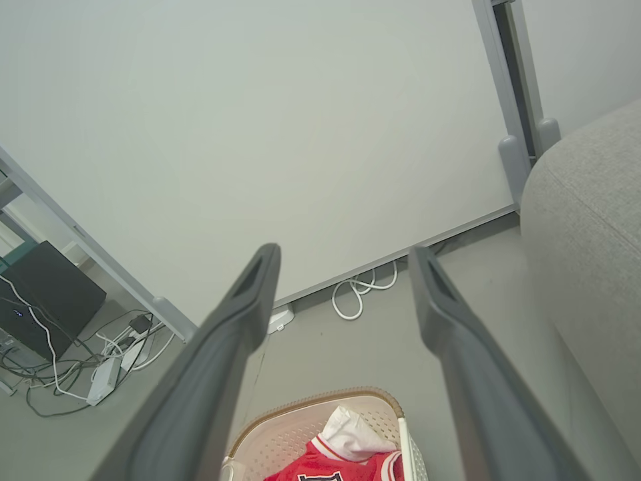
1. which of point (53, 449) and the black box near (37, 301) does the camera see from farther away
the black box near (37, 301)
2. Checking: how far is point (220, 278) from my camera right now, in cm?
89.5 centimetres
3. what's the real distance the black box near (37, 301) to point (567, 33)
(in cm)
223.1 centimetres
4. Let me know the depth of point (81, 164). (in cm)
74.1 centimetres
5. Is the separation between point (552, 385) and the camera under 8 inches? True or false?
false
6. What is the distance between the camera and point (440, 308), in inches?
3.0 inches
